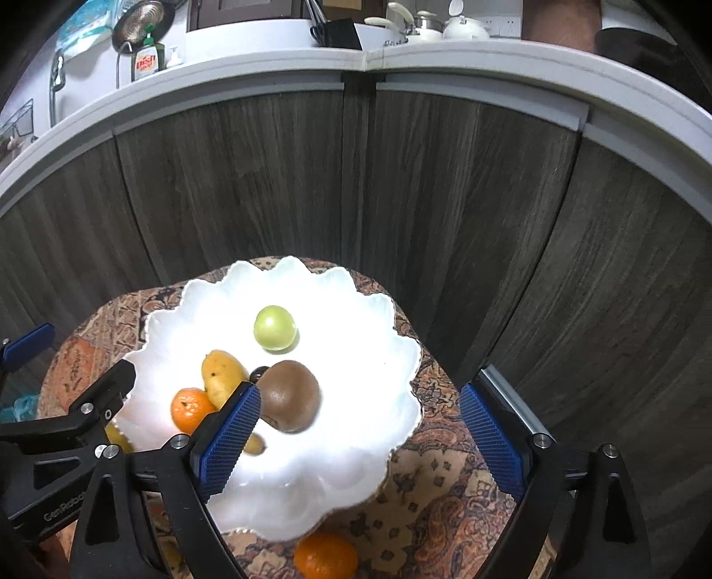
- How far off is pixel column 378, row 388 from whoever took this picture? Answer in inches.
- ~9.9 in
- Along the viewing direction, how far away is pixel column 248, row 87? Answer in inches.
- ~11.8 in
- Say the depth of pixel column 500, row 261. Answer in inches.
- ~11.2 in
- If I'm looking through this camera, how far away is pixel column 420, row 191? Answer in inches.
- ~14.5 in
